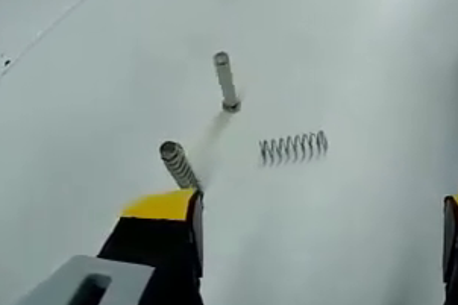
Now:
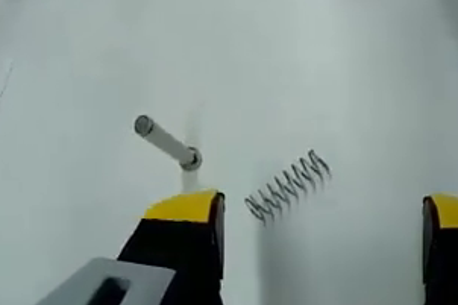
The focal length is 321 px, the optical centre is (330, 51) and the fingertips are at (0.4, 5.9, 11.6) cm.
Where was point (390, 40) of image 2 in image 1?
[410, 92]
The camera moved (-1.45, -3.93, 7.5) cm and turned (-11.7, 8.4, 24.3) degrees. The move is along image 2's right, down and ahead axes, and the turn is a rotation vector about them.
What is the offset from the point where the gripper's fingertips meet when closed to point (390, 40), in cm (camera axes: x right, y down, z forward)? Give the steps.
Match in image 1: (410, 92)
Lens distortion: small
Without the rotation = (410, 92) rotated by (11.7, -8.4, -24.3) degrees = (359, 2)
Shift in y = 2 - 40 = -38 px
Pixels from centre = 2 - 51 = -49 px
Depth = (focal length * move down - pixels from centre * move ahead) / shift = (321 * (-3.93) - (-49) * 7.5) / (-38) = (-1261.53 - (-367.5)) / (-38) = -894.03 / (-38) = 23.5 cm
Right of the camera = (x - centre x) * depth / focal length = (390 - 330) * 23.5 / 321 = 4.4 cm
Down from the camera = (y - centre y) * depth / focal length = (40 - 51) * 23.5 / 321 = -0.8 cm
From the fingertips = (right, down, depth) - fingertips = (4.4, -0.8, 23.5) - (0.4, 5.9, 11.6) = (4.0, -6.7, 11.9) cm
Between the fingers? no
